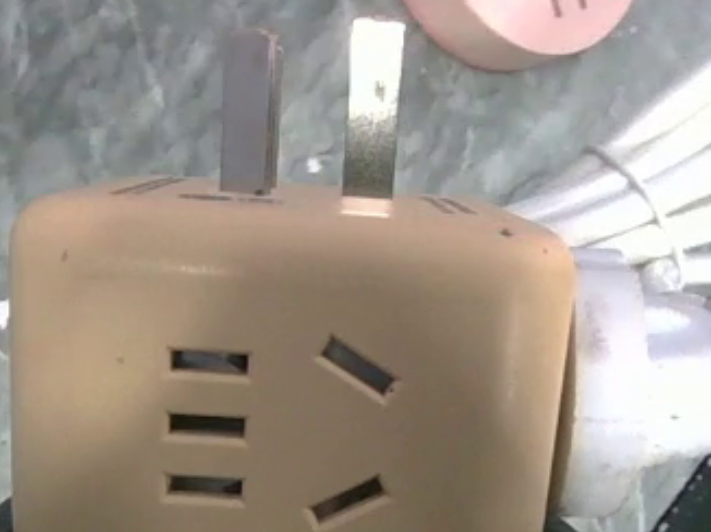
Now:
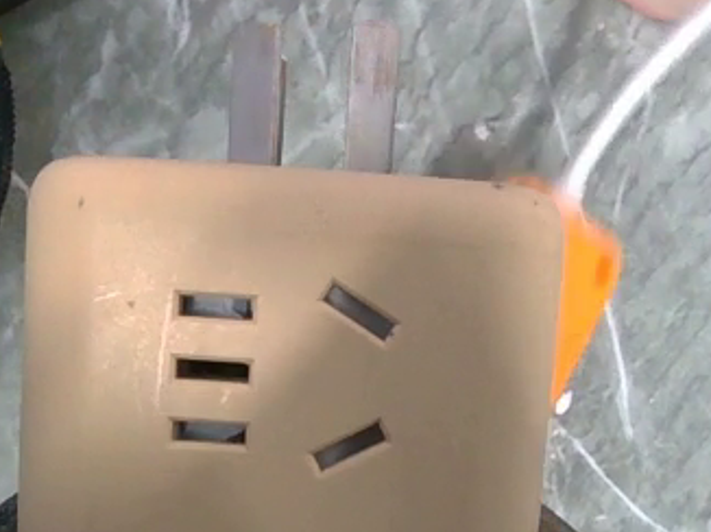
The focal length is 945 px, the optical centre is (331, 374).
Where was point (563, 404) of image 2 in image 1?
hidden
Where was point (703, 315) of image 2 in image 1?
hidden
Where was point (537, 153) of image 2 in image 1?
hidden
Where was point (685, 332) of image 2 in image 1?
hidden
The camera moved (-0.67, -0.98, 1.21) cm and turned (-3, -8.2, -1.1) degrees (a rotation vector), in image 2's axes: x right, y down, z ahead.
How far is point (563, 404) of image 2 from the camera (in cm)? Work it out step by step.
Match in image 1: hidden, so can't triangulate
Depth by eye: about 32.1 cm
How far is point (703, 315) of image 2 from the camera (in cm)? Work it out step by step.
Match in image 1: hidden, so can't triangulate
Depth by eye: about 33.9 cm
